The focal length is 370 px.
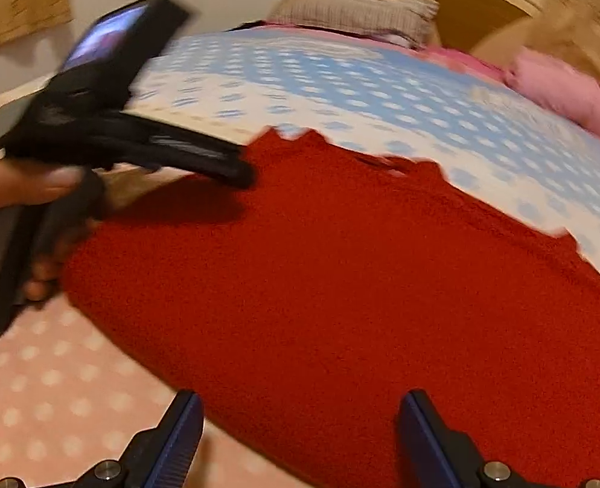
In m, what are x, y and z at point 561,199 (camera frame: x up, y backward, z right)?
(0.068, -0.378, 0.318)

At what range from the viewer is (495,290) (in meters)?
0.207

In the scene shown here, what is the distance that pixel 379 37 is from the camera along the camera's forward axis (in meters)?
1.281

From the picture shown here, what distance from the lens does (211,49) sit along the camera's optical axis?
832 mm

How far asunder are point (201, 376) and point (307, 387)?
0.148 feet

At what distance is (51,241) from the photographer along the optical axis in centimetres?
17.6

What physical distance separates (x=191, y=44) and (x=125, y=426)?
3.340 feet

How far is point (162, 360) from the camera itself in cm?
15.4

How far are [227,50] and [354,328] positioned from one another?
871 millimetres

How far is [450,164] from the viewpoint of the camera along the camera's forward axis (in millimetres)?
377

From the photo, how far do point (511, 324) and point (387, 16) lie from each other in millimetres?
1474

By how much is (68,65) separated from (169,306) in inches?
6.82

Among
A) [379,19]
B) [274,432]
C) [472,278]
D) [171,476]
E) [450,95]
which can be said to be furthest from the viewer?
[379,19]

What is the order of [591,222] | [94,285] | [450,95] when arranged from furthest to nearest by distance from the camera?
[450,95] → [591,222] → [94,285]

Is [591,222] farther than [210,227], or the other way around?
[591,222]

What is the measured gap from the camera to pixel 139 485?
0.201 ft

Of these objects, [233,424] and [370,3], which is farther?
[370,3]

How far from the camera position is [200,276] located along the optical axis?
0.185m

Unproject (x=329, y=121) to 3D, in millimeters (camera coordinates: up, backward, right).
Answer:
(145, -425, 34)

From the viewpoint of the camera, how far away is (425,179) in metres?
0.319

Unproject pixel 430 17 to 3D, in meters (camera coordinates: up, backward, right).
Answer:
(1.013, -1.355, 0.556)

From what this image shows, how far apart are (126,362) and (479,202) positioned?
0.997 ft

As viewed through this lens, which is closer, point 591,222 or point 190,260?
point 190,260
